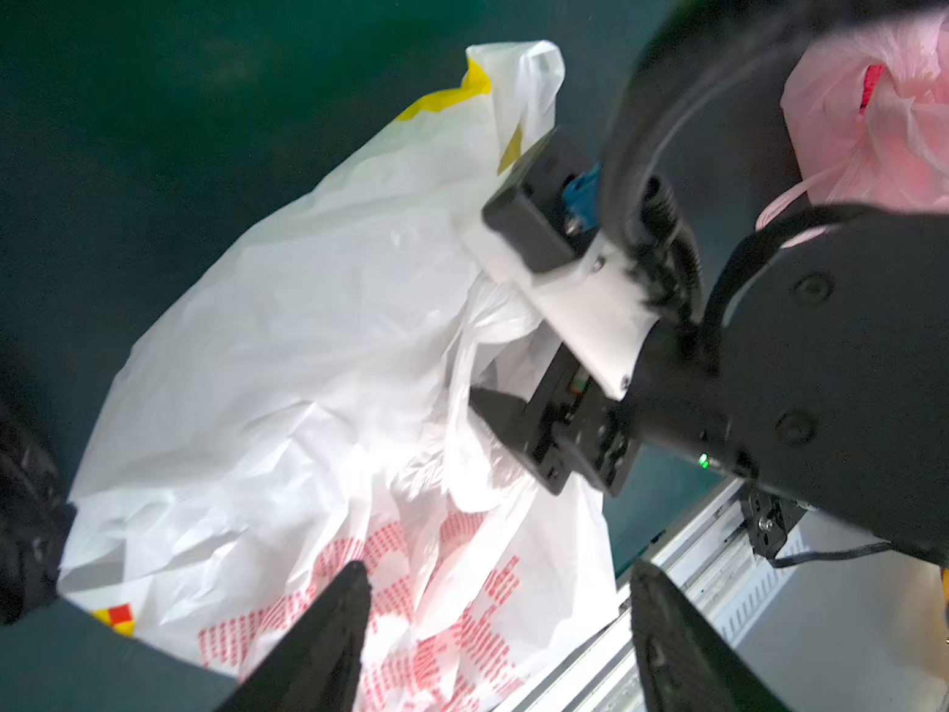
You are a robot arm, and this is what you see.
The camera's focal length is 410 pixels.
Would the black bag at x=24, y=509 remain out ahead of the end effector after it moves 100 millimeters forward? No.
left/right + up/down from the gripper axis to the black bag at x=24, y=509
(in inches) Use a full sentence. The in-plane displacement from the gripper axis to the black bag at x=24, y=509 amounts to 7.1 inches to the left and 1.1 inches down.
